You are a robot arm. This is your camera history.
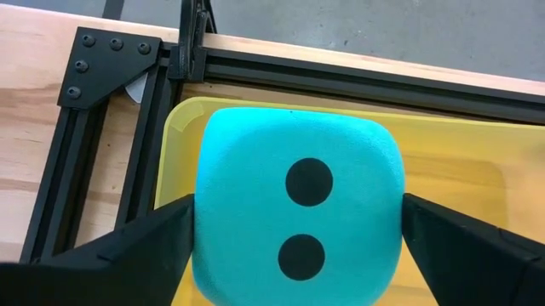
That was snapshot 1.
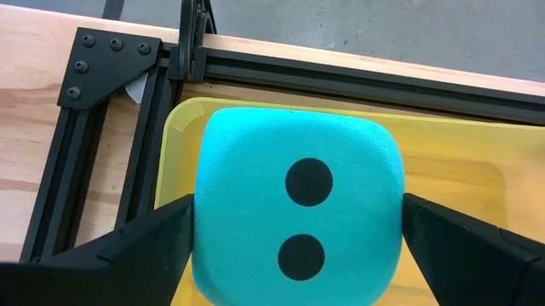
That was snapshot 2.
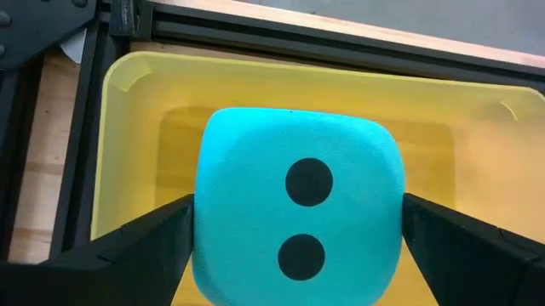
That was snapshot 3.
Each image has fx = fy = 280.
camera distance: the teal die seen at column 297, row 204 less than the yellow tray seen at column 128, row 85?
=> Yes
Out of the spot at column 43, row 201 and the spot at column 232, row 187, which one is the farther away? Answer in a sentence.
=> It's the spot at column 43, row 201.
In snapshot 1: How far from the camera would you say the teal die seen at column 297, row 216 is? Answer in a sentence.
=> It's roughly 3.8 inches from the lens.
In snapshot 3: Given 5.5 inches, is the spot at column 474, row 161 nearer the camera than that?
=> No
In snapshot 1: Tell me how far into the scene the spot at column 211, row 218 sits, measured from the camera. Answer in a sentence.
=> It's 3.7 inches away.
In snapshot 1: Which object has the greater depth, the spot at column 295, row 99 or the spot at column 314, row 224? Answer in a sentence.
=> The spot at column 295, row 99, it's more distant.
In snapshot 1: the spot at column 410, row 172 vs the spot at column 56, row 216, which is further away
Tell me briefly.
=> Probably the spot at column 410, row 172.
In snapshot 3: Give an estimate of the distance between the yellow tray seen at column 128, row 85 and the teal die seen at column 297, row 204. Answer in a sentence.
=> They're about 4.5 inches apart.
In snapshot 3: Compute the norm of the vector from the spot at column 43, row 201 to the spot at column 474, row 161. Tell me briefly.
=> About 12.9 inches.
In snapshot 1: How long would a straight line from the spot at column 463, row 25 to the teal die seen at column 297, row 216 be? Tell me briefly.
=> Around 51.5 inches.
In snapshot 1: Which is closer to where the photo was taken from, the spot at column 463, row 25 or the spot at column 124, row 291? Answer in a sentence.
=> The closer one is the spot at column 124, row 291.
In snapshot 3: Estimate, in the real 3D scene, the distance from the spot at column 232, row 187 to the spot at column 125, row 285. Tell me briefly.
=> Somewhere around 1.7 inches.
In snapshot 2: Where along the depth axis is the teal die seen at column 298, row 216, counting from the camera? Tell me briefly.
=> 3.8 inches, roughly.
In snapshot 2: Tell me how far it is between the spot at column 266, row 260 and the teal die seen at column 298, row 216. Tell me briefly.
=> 0.7 inches or so.
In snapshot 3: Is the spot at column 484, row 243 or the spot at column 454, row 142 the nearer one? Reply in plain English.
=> The spot at column 484, row 243, by the look of it.
